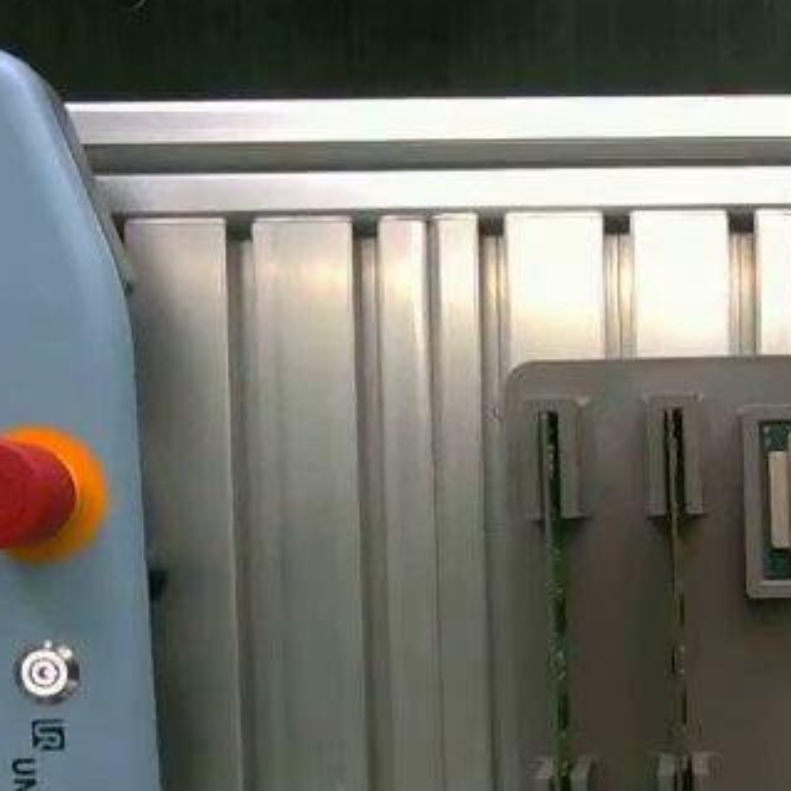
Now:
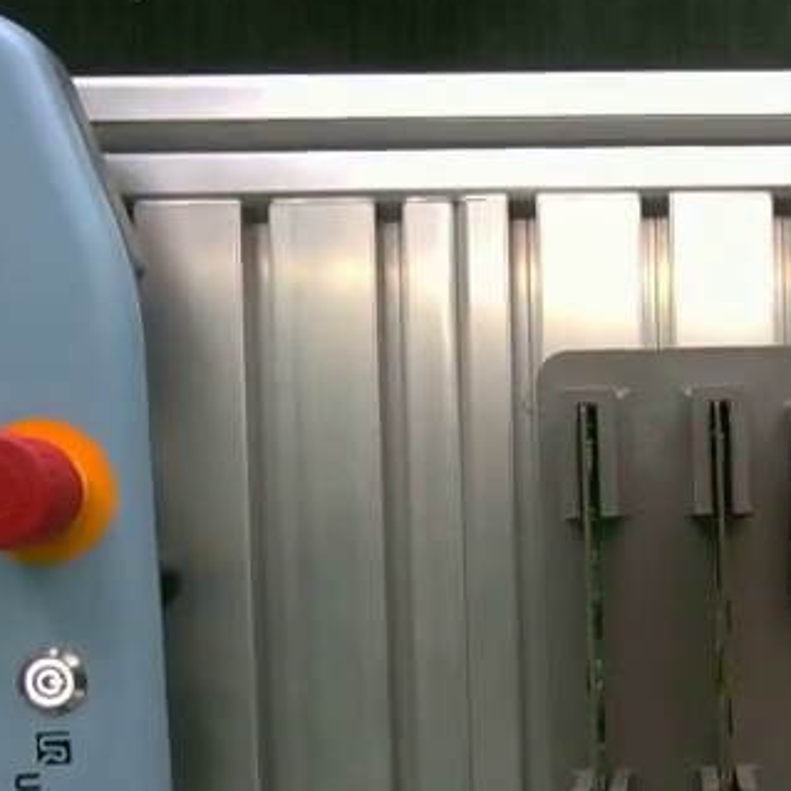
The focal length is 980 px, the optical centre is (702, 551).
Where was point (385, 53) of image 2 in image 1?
[378, 60]
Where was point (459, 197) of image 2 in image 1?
[432, 216]
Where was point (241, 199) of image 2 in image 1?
[226, 218]
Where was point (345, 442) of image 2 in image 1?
[324, 447]
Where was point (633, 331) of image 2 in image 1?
[597, 341]
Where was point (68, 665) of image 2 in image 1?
[61, 657]
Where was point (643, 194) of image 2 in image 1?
[605, 213]
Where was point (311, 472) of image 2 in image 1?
[291, 475]
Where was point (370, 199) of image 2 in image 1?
[347, 218]
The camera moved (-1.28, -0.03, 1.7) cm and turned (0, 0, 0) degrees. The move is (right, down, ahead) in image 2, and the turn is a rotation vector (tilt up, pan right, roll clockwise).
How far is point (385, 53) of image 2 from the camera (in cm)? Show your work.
In image 1: (378, 60)
Lens distortion: small
With the camera's turn undone = (378, 60) rotated by (0, 0, 0) degrees = (378, 60)
Shift in x = 378 - 385 = -7 px, too small to triangulate
Estimated depth ~ 111.7 cm
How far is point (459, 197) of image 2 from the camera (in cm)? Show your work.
In image 1: (432, 216)
Lens distortion: small
With the camera's turn undone = (432, 216) rotated by (0, 0, 0) degrees = (432, 216)
Shift in x = 432 - 459 = -27 px
Pixels from centre = 432 - 702 = -270 px
Depth = (focal length * move right - pixels from centre * move ahead) / shift = (980 * (-1.28) - (-270) * 1.7) / (-27) = (-1254.4 - (-459)) / (-27) = -795.4 / (-27) = 29.5 cm
